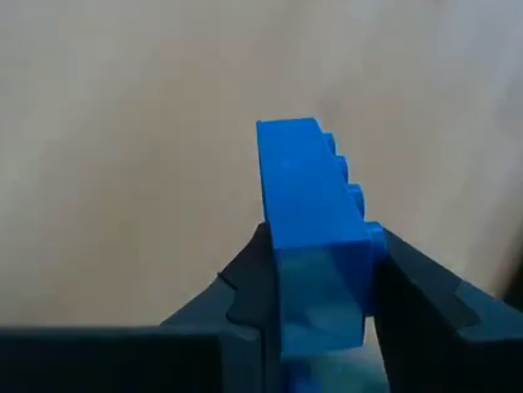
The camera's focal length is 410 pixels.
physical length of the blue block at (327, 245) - 6.2 cm
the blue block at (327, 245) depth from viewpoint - 7.8 cm
